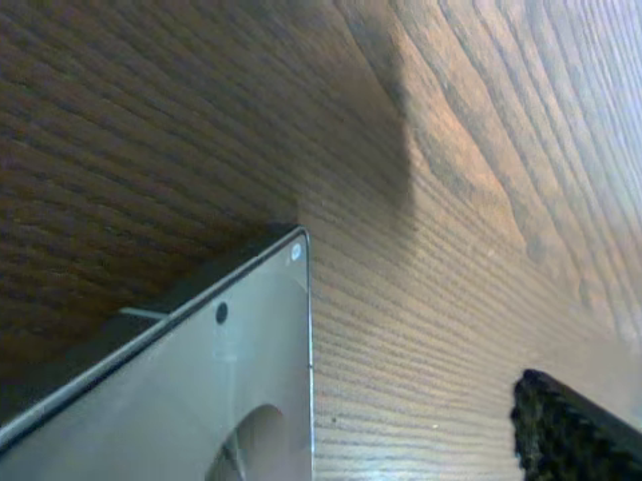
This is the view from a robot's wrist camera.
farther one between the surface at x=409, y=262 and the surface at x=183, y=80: the surface at x=409, y=262
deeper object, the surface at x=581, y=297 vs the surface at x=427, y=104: the surface at x=581, y=297
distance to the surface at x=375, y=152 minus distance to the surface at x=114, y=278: 3.4 cm
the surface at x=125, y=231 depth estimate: 8.7 cm
